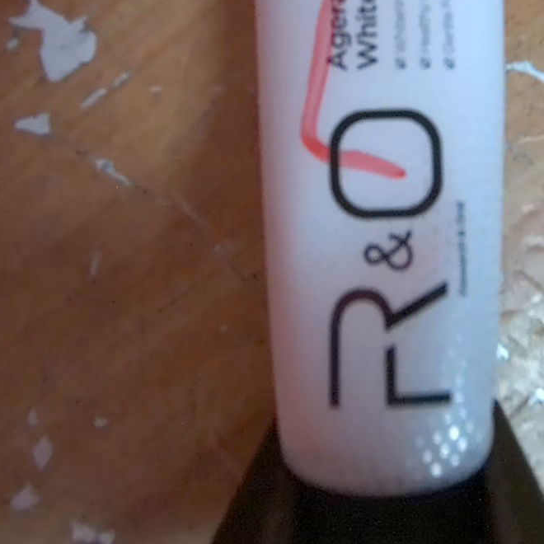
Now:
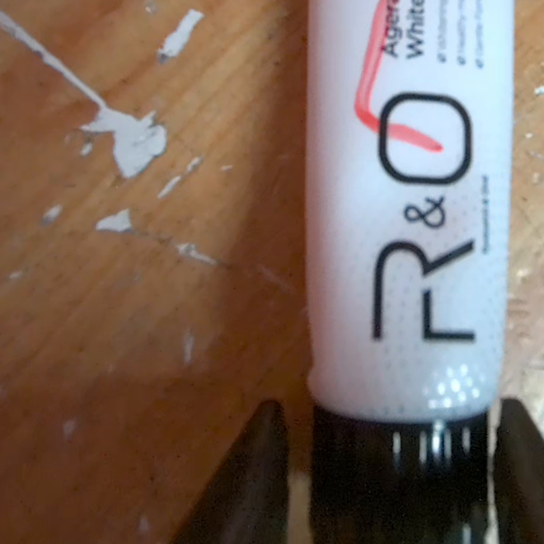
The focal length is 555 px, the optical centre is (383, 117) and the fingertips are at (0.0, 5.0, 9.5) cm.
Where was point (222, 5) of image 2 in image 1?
out of view
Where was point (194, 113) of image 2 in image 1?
[129, 25]
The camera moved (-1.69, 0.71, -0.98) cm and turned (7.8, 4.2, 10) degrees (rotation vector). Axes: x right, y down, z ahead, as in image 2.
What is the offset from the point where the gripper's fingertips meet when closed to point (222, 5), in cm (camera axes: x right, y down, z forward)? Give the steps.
Match in image 1: out of view, so can't triangulate
Depth by eye ≈ 10.6 cm
Right of the camera = (x - centre x) * depth / focal length = (222 - 383) * 10.6 / 555 = -3.1 cm
Down from the camera = (y - centre y) * depth / focal length = (5 - 117) * 10.6 / 555 = -2.1 cm
Offset = (right, down, depth) - fingertips = (-3.1, -2.1, 10.6) - (0.0, 5.0, 9.5) = (-3.1, -7.1, 1.1) cm
Between the fingers? no
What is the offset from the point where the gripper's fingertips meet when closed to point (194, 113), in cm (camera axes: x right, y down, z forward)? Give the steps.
Match in image 1: (129, 25)
Lens distortion: small
With the camera's turn undone = (129, 25) rotated by (-7.8, -4.2, -10) degrees = (74, 149)
Disparity in x = 74 - 194 = -120 px
Pixels from centre = 74 - 383 = -309 px
Depth = (focal length * move right - pixels from centre * move ahead) / disparity = (555 * (-1.69) - (-309) * (-0.98)) / (-120) = (-937.95 - 302.82) / (-120) = -1240.77 / (-120) = 10.3 cm
Right of the camera = (x - centre x) * depth / focal length = (194 - 383) * 10.3 / 555 = -3.5 cm
Down from the camera = (y - centre y) * depth / focal length = (113 - 117) * 10.3 / 555 = -0.1 cm
Offset = (right, down, depth) - fingertips = (-3.5, -0.1, 10.3) - (0.0, 5.0, 9.5) = (-3.5, -5.1, 0.8) cm
Between the fingers? no
